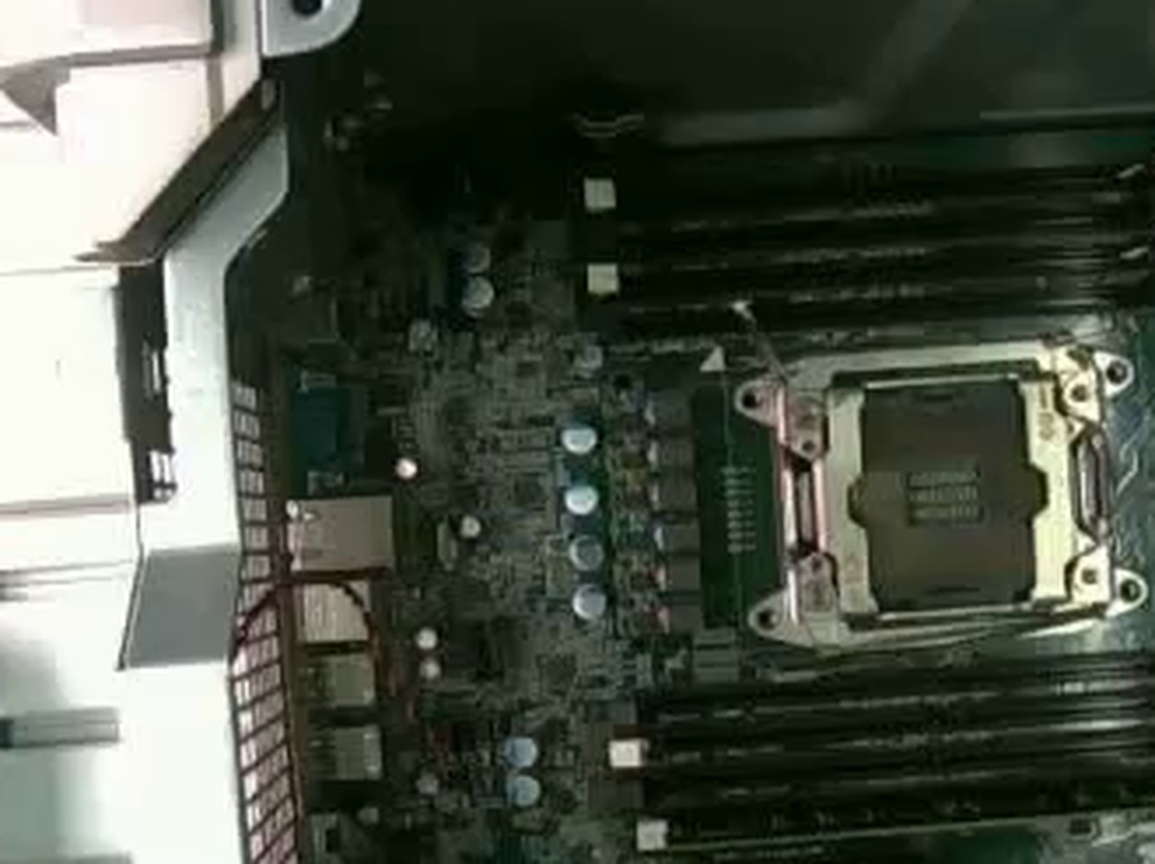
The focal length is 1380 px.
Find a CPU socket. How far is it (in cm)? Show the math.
Position in the image: (943, 470)
Edges: (781, 505), (1106, 484)
Apparent size = √((1106 - 781)² + (505 - 484)²) = 326 px
Real size ≈ 8.4 cm
Distance = focal length × real size / apparent size = 1380 × 8.4 / 326 = 35.6 cm
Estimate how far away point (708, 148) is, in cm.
34.6
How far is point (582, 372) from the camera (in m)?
0.35
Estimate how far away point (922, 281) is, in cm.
35.0
